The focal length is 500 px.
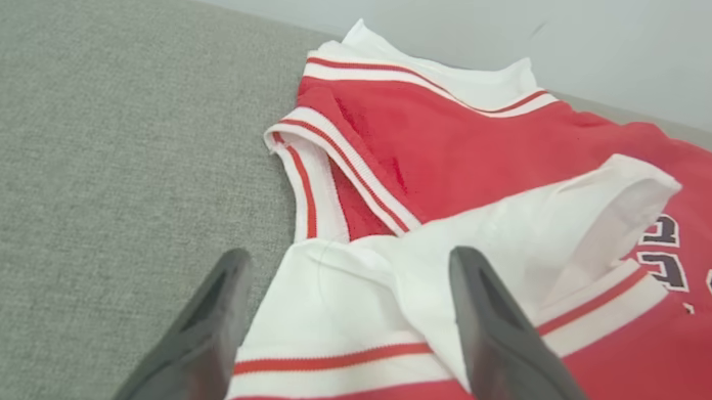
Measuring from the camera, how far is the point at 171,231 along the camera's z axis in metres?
0.18

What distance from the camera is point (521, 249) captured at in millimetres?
157

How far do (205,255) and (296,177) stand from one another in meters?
0.05

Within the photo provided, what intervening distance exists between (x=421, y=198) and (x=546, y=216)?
7.0 cm

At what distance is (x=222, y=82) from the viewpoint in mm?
267

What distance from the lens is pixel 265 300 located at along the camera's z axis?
0.529 feet

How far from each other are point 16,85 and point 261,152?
0.11m

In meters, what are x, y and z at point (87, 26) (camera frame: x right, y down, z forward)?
(-0.148, -0.096, 0.278)

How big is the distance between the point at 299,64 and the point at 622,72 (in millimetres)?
454

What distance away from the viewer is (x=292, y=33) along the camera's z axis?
345mm

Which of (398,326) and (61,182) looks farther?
(61,182)

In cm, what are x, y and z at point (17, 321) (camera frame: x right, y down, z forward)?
(-10.1, 3.6, 14.2)

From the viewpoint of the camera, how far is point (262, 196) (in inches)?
8.12

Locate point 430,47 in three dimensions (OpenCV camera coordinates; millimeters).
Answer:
(82, -166, 567)

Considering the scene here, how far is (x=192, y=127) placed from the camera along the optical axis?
0.23m

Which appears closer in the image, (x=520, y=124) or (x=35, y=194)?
(x=35, y=194)

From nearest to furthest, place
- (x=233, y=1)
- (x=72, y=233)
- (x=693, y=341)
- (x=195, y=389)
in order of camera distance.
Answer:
(x=195, y=389) < (x=72, y=233) < (x=693, y=341) < (x=233, y=1)

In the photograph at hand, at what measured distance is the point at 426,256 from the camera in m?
0.17

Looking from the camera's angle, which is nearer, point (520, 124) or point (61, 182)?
point (61, 182)

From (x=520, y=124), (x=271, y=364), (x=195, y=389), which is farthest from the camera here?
(x=520, y=124)

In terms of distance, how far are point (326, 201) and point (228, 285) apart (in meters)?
0.11

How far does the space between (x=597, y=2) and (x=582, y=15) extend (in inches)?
0.73

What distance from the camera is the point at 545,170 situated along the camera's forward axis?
261 mm
